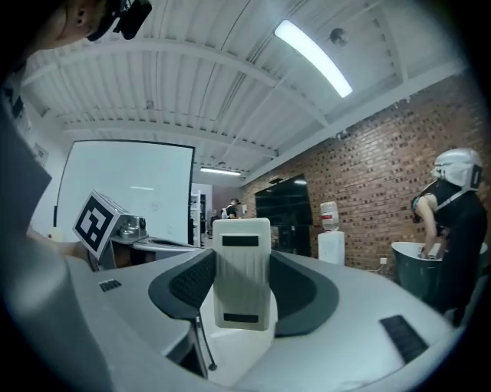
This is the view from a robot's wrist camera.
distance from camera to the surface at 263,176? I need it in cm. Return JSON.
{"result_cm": 314.7}
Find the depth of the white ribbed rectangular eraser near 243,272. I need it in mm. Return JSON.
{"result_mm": 88}
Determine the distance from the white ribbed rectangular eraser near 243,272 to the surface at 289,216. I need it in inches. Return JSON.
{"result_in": 64.9}
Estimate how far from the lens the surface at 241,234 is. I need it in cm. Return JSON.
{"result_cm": 9.6}
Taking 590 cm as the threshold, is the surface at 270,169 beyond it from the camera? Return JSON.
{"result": false}
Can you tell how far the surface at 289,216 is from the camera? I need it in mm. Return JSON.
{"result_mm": 1586}
